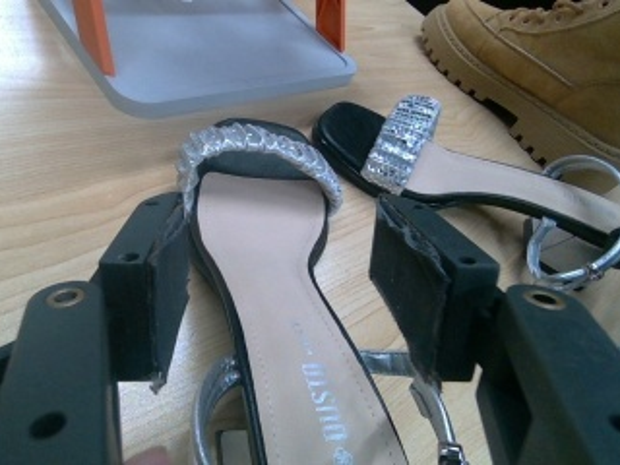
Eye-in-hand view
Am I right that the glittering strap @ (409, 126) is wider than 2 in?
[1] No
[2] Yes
1
